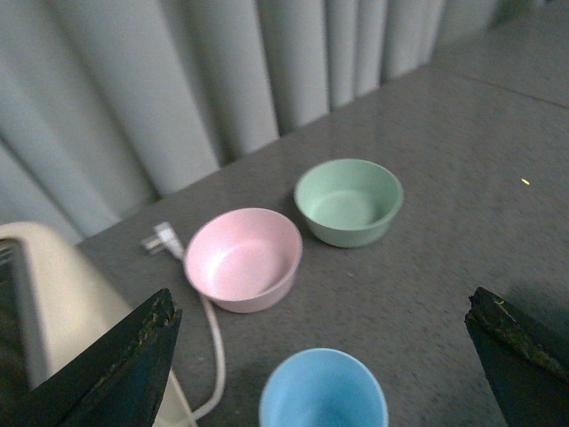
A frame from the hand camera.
**Quick one: lateral offset from the jaws to the green bowl seen at [348, 202]?**
7.2 cm right

**State whether the plug appears left or right of the gripper.**
left

**Is the pink bowl seen at [242, 258] to the gripper's left or to its right?**
left

**Would the plug remain out ahead of the end effector after it moves 20 cm forward? Answer yes or no.**
yes

**How far should I advance the hand so its fingertips are level with the pink bowl seen at [242, 258]?**
25.1 cm

